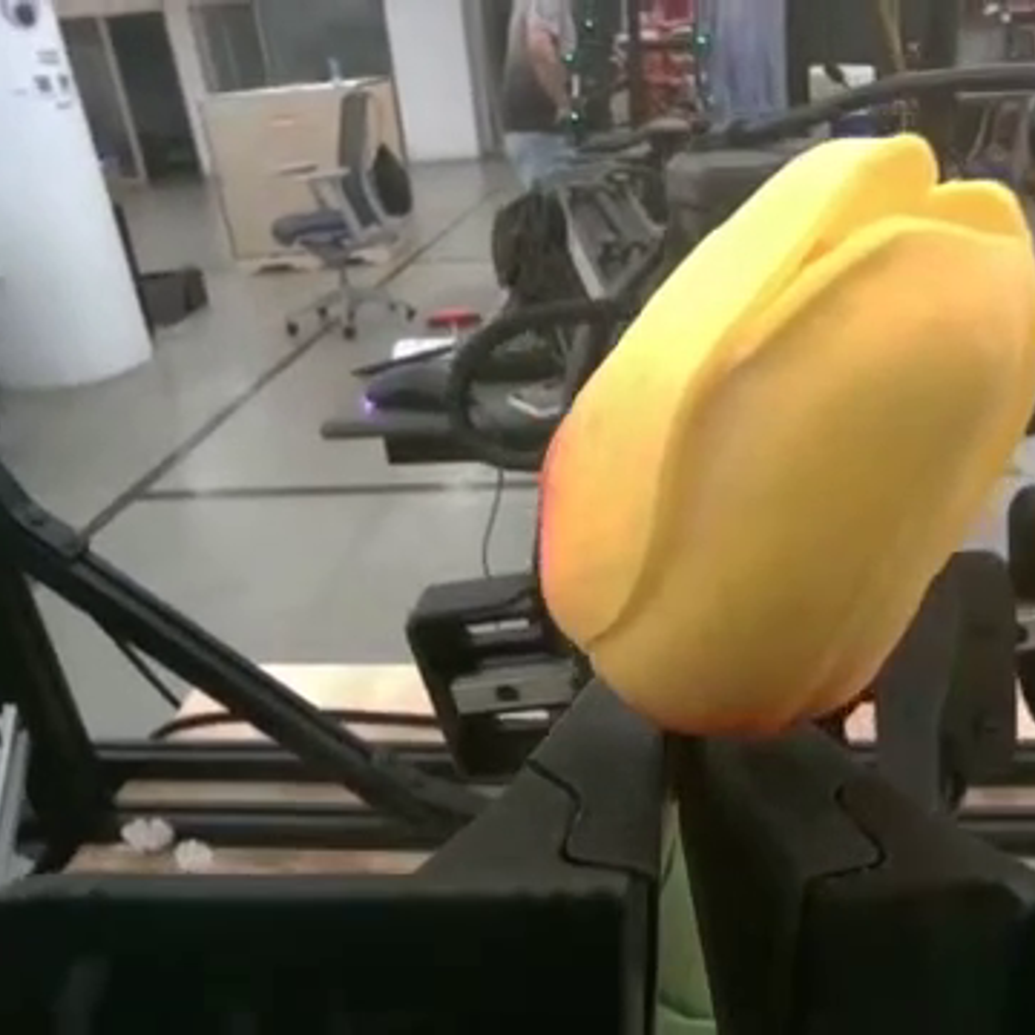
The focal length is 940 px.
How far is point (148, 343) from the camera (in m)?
4.495
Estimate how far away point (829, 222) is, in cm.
8.0
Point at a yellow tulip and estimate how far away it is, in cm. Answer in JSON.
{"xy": [786, 441], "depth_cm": 7.8}
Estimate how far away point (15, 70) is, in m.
3.560
